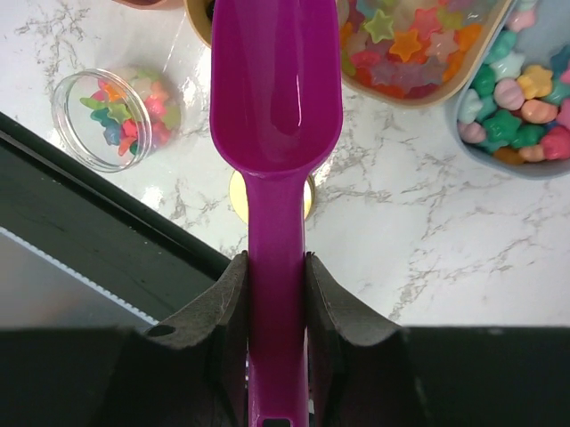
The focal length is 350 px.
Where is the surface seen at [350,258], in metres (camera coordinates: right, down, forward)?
(0.069, 0.046, 0.361)

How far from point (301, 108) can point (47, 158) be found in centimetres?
38.9

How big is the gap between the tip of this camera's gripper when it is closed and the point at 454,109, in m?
0.176

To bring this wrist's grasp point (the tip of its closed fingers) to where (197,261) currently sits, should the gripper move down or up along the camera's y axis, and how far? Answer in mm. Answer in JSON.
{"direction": "down", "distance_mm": 36}

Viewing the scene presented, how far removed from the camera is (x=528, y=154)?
259mm

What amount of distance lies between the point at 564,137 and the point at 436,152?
85 millimetres

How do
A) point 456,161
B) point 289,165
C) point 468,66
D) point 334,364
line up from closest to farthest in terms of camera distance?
point 334,364 → point 289,165 → point 468,66 → point 456,161

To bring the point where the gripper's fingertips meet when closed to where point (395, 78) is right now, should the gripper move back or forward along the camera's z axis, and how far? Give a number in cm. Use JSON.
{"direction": "forward", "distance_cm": 10.6}

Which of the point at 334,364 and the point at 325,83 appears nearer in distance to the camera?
the point at 334,364

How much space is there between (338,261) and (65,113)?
28.7cm

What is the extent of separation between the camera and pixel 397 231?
336 millimetres

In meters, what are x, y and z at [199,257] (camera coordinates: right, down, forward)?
(-0.099, 0.051, 0.409)

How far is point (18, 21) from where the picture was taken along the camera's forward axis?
320mm

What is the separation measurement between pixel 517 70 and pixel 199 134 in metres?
0.262

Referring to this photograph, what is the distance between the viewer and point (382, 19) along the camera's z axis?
24.5cm

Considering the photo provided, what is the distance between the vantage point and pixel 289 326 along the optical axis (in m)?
0.124

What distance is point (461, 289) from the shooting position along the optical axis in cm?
35.1

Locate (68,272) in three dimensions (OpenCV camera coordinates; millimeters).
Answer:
(-286, 77, 458)

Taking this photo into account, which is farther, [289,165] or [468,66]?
[468,66]

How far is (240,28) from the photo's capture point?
112 mm

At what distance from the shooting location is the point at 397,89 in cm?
25.6

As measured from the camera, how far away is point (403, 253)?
1.134 feet

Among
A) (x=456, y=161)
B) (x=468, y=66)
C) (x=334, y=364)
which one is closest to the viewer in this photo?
(x=334, y=364)

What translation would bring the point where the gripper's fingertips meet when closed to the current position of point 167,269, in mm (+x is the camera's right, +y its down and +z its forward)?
(-137, 46, 270)

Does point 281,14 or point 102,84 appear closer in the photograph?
point 281,14

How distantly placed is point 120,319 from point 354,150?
394 millimetres

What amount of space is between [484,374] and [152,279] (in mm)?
443
